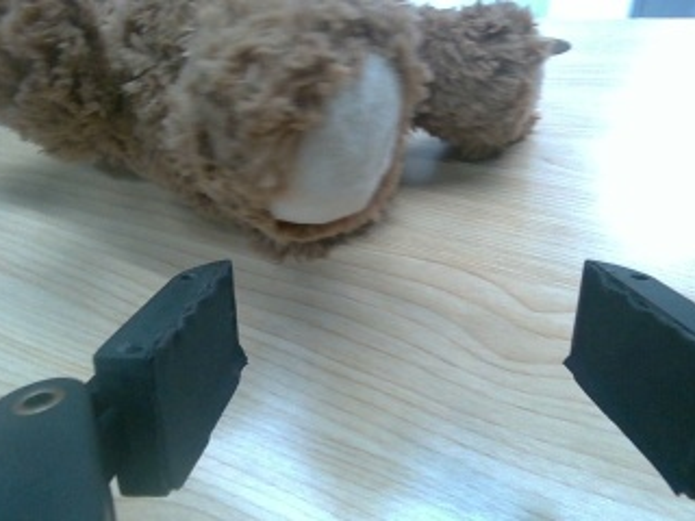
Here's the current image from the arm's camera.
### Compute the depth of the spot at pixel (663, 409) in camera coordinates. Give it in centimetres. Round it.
7 centimetres

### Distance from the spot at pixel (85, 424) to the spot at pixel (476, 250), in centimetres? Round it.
17 centimetres

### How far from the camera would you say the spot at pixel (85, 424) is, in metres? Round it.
0.05 metres

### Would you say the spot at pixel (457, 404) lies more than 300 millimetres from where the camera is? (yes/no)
no

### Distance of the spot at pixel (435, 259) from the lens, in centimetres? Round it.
20 centimetres

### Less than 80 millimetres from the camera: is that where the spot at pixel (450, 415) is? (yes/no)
no

